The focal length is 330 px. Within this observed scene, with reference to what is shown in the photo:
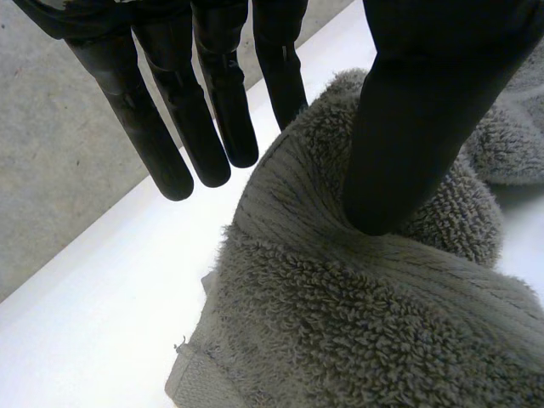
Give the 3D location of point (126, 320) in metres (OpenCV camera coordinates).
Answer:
(-0.157, 0.122, 0.355)

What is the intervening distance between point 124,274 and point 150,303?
0.088 metres

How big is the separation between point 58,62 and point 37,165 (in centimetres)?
17.9

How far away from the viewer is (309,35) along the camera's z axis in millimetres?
783

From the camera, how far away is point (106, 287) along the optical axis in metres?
0.420

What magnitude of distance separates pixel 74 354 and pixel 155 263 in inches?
4.98

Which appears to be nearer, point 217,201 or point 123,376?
point 123,376

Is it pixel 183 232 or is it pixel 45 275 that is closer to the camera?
pixel 183 232

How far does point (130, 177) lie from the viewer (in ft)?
2.152

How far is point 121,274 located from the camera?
426 millimetres

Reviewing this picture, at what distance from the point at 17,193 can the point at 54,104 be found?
16.7 centimetres

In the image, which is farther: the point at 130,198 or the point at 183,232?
the point at 130,198

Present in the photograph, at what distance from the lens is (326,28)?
2.502 feet

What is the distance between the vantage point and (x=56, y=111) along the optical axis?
1.877ft

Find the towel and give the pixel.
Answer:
(357, 322)

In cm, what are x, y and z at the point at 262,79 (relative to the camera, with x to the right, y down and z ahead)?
(-2.3, -28.2, 73.7)

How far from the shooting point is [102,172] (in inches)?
24.78

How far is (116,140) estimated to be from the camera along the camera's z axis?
2.068 feet
